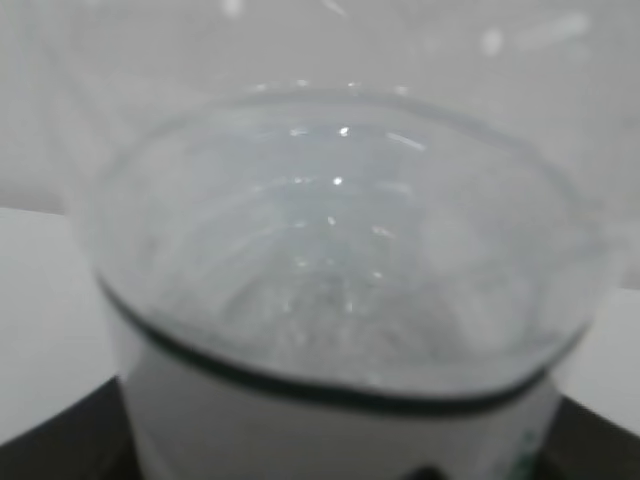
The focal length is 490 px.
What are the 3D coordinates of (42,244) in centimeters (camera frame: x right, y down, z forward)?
(-14.0, 1.1, 24.7)

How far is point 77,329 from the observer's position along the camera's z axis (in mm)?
203

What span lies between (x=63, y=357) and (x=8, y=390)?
0.020 m

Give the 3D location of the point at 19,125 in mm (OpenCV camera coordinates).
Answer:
(-162, -52, 265)

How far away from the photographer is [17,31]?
0.239 m

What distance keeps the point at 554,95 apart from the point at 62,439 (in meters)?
0.236

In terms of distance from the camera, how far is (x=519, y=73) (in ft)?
0.748

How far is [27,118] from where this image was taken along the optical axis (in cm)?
26.4

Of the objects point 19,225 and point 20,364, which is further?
point 19,225

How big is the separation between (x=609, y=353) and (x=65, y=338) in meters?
0.221

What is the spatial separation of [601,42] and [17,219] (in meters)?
0.297

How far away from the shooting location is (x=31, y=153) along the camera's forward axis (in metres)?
0.275

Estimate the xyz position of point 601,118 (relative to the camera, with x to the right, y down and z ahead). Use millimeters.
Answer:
(133, -49, 235)

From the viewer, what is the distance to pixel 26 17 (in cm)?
23.6

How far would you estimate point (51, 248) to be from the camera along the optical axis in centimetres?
24.5

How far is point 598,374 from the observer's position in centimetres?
19.5

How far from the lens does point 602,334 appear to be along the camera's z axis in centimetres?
21.2

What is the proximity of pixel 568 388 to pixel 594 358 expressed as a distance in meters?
0.021

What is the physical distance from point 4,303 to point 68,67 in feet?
0.400
